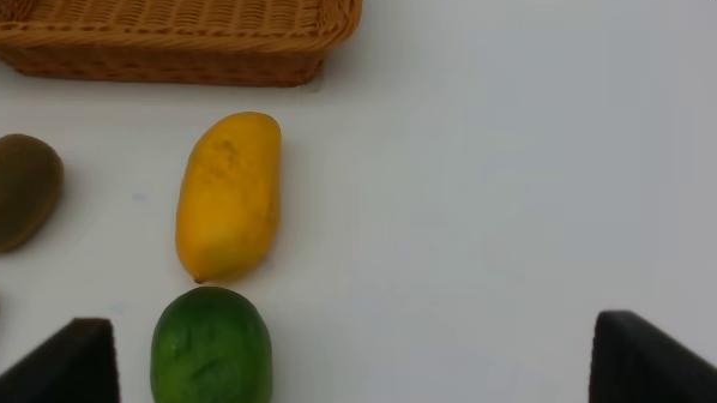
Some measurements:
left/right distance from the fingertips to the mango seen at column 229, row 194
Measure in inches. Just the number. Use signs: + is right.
-2.4
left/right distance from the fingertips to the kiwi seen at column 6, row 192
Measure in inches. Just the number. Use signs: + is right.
-7.6
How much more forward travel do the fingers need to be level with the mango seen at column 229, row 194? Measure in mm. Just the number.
270
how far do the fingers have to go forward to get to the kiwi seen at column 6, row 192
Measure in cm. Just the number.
29.2
